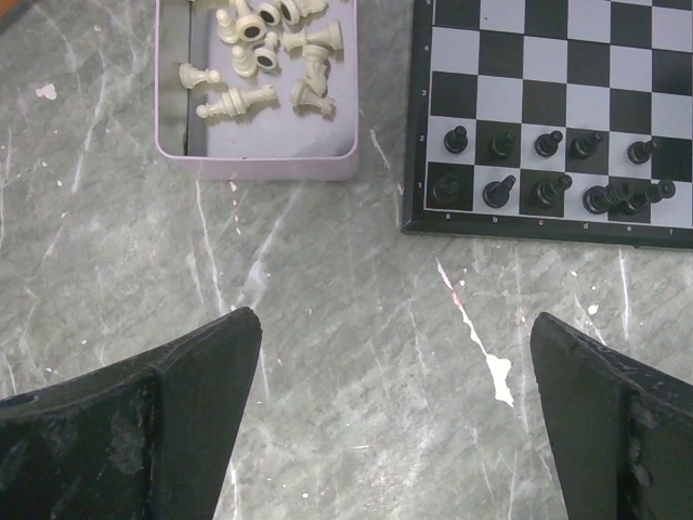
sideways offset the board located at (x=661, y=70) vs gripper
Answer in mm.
Right: 182 millimetres.
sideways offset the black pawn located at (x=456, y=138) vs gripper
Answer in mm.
Right: 32 millimetres.
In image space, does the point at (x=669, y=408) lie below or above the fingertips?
Below.
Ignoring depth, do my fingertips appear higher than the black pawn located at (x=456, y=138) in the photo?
No.
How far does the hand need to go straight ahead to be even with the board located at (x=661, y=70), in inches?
9 inches.
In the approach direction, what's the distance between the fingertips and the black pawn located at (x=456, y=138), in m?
0.17 metres.
